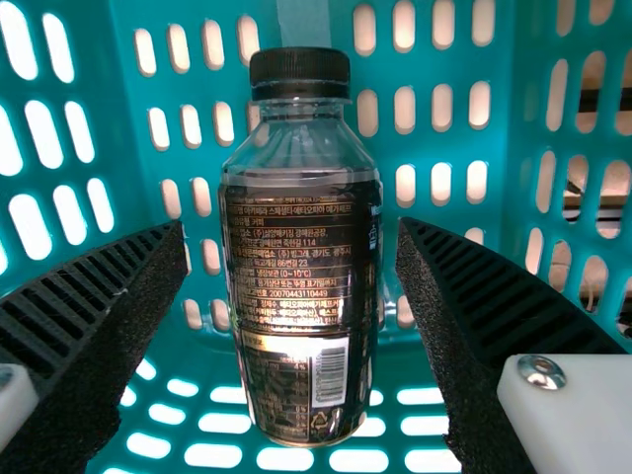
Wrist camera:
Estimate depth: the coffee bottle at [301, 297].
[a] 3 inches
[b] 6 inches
b
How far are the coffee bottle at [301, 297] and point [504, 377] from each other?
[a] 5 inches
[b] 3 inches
b
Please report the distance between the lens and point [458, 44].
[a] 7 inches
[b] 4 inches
a
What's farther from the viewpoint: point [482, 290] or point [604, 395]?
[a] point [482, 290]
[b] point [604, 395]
a
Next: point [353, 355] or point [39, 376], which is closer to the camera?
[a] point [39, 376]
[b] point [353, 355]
a
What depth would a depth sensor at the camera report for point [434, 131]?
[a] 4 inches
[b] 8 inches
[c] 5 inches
b
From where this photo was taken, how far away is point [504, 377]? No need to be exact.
3 inches.
